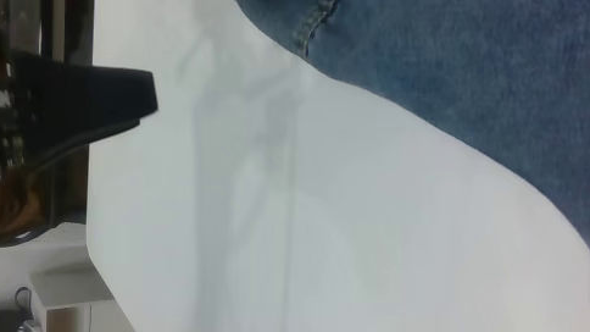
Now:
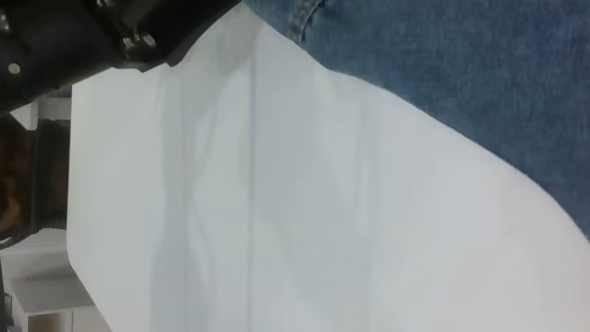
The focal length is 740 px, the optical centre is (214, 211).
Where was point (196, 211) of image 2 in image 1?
[217, 208]
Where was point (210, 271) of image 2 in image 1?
[230, 267]
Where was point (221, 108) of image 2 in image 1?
[242, 104]
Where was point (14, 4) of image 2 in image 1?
moved
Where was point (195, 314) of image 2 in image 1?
[216, 310]
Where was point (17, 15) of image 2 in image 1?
moved
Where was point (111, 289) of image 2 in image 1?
[131, 285]
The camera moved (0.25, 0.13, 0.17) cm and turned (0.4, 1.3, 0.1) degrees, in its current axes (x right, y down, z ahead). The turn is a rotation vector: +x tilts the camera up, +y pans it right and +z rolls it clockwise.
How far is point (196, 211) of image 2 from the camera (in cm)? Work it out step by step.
Match in image 1: (217, 208)
Lens distortion: small
Without the rotation = (217, 208) rotated by (-0.4, -1.3, -0.1) degrees = (200, 213)
Disparity in x = 200 - 196 = 4 px, too small to triangulate
Estimated depth ≈ 49.2 cm
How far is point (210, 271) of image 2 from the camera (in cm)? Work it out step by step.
Match in image 1: (230, 267)
Lens distortion: small
Without the rotation = (230, 267) rotated by (-0.4, -1.3, -0.1) degrees = (213, 272)
Disparity in x = 213 - 210 = 3 px, too small to triangulate
Estimated depth ≈ 47.8 cm
